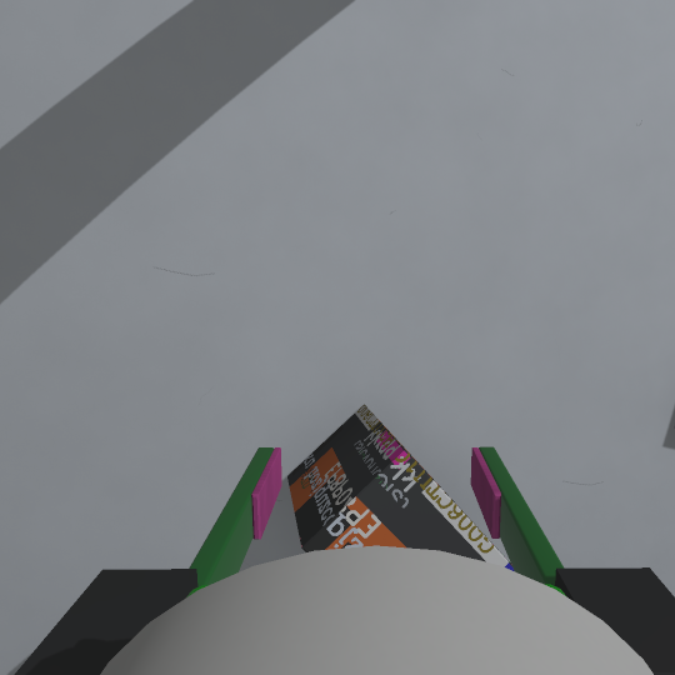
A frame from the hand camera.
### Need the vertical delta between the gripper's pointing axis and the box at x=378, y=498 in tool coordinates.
Down: 6.6 centimeters

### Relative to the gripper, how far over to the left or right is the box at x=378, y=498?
Right: 0.1 centimeters

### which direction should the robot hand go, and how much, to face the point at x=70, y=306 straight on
Left: 17.7 centimeters, up: 2.2 centimeters

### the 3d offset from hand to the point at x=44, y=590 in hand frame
Left: 20.1 centimeters, down: 14.9 centimeters, forward: 16.5 centimeters

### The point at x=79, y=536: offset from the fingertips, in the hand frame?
Left: 18.1 centimeters, down: 11.8 centimeters, forward: 17.1 centimeters

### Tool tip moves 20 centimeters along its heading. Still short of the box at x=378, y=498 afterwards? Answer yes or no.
No

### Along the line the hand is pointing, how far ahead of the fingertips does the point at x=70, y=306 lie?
17.9 centimeters

